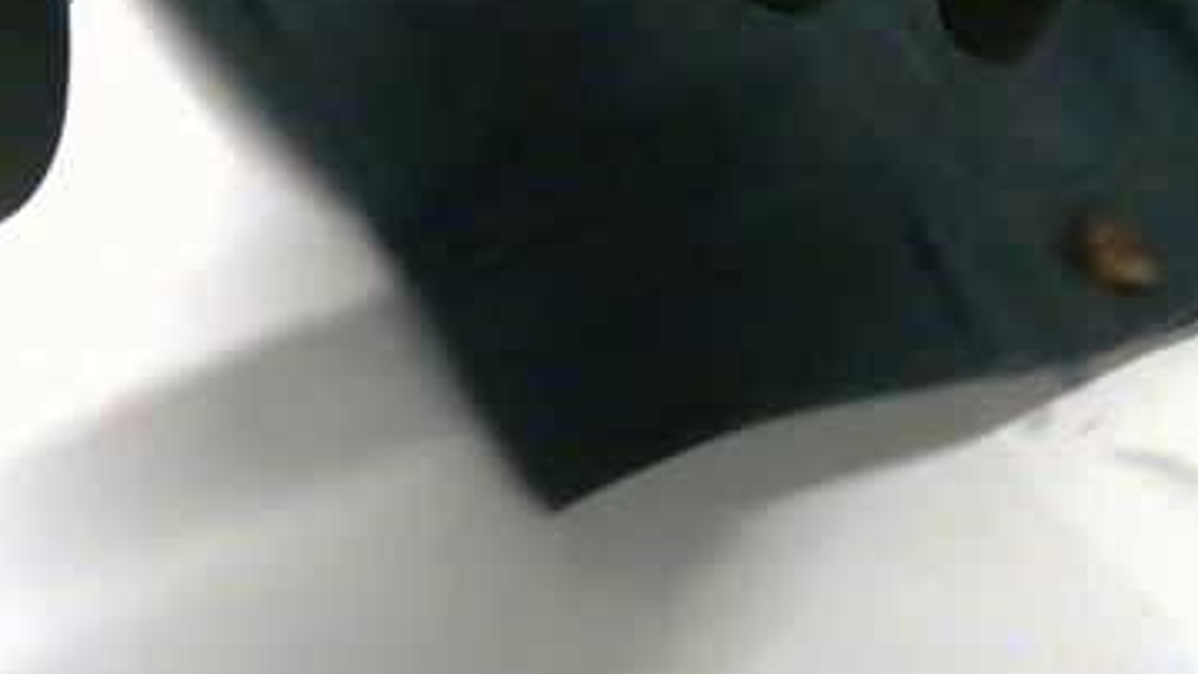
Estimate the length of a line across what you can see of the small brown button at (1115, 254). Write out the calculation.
True size ≈ 2.0 cm
Edge pixels: (1073, 237), (1160, 272)
Apparent size = √((1160 - 1073)² + (272 - 237)²) = 94 px
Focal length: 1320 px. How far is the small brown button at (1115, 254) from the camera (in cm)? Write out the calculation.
Depth = focal length · true size / apparent size = 1320 · 2.0 / 94 = 28.1 cm
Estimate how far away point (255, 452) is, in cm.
20.1
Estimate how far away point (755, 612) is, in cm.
20.0
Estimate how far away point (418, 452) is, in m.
0.21
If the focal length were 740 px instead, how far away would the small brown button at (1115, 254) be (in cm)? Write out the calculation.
Depth = focal length · true size / apparent size = 740 · 2.0 / 94 = 15.7 cm
